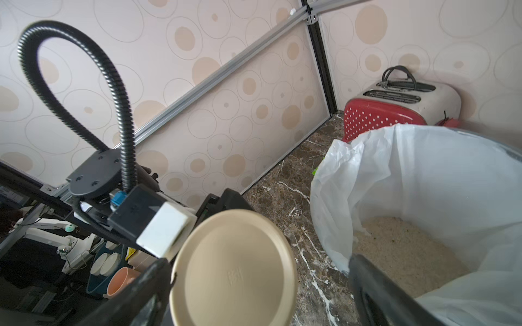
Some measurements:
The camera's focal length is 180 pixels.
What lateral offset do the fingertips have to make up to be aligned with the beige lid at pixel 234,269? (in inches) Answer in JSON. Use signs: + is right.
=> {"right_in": -0.7}
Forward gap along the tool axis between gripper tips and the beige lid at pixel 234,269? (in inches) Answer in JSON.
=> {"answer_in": 0.5}
